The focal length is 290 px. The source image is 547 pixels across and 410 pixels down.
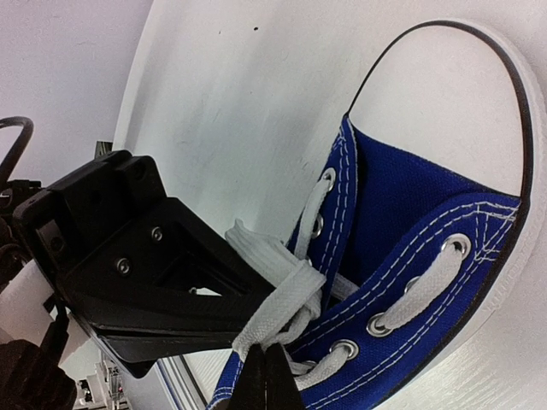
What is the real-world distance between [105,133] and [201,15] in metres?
0.426

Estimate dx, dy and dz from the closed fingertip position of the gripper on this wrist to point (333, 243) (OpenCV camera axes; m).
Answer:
(0.020, -0.039, 0.001)

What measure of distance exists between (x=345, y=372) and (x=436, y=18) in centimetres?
15.7

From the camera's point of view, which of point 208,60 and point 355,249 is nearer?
point 355,249

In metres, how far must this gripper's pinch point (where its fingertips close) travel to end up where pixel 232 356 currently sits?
0.042

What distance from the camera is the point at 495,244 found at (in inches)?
2.75

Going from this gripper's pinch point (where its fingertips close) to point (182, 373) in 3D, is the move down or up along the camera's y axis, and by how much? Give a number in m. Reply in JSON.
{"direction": "down", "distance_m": 0.149}

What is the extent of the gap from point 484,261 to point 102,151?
2.359ft

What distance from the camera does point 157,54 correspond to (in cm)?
38.7

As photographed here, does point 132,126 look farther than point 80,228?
Yes

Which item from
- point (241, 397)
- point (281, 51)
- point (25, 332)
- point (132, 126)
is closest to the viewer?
point (241, 397)

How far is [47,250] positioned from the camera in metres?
0.093

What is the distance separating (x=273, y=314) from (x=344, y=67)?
13.2 cm

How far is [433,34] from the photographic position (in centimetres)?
7.3

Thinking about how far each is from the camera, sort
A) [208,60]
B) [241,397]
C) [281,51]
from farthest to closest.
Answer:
[208,60], [281,51], [241,397]

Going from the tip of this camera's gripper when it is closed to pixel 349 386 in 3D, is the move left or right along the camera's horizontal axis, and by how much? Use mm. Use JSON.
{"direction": "right", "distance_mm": 27}

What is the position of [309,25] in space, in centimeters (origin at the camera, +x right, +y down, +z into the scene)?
(2.7, -11.6, 16.5)

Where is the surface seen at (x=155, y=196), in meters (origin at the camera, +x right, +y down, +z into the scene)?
(-0.052, -0.004, 0.131)

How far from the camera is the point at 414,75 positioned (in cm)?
7.8

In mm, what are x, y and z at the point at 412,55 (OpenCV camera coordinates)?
(47, -49, 79)

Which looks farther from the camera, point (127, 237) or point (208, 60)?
point (208, 60)

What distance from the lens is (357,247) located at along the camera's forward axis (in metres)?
0.093

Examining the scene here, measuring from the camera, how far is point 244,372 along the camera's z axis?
0.074 m

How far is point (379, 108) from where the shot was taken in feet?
0.291

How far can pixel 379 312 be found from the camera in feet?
0.271

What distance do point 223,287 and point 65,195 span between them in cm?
7.4

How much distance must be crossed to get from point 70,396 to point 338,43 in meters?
0.216
